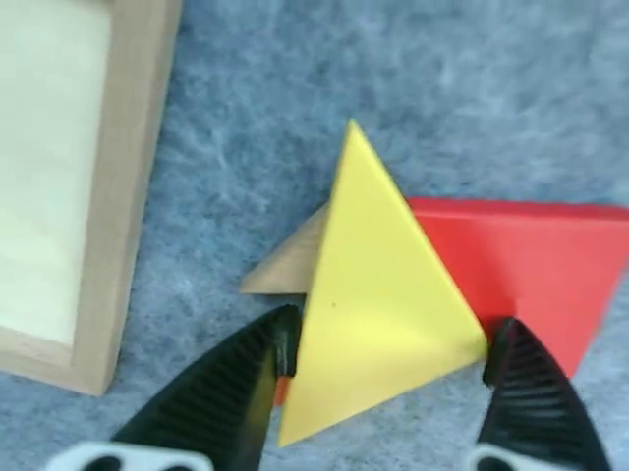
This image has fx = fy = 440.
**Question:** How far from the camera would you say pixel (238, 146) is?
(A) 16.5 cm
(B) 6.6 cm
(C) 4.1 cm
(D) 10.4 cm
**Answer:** D

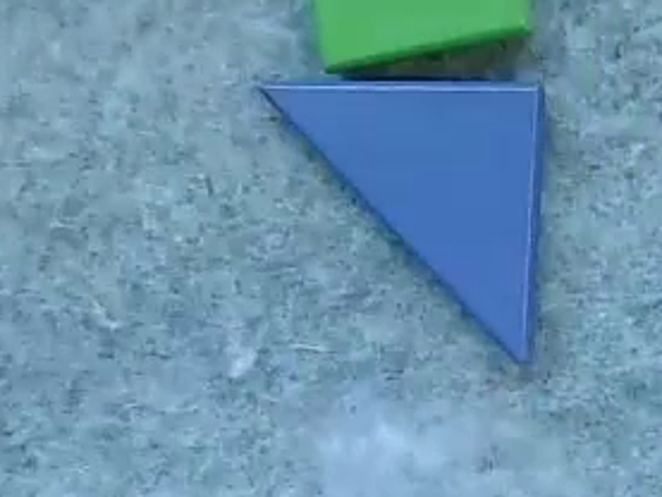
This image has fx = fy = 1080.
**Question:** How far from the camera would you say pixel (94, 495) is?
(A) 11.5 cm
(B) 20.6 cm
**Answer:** B

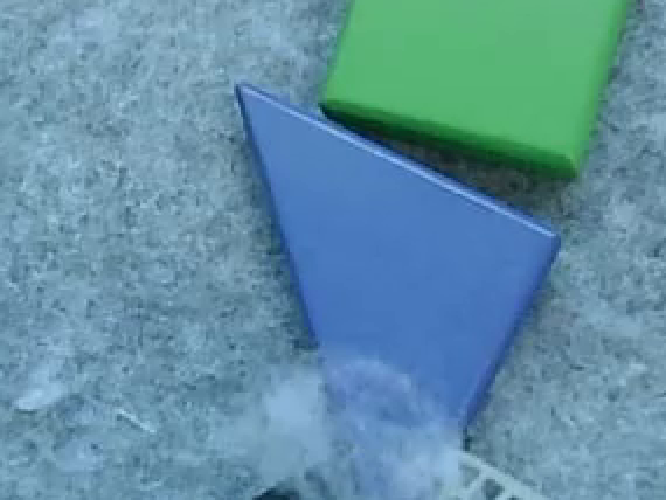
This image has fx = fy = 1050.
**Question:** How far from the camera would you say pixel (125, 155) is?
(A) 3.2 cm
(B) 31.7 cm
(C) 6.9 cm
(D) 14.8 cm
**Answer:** D

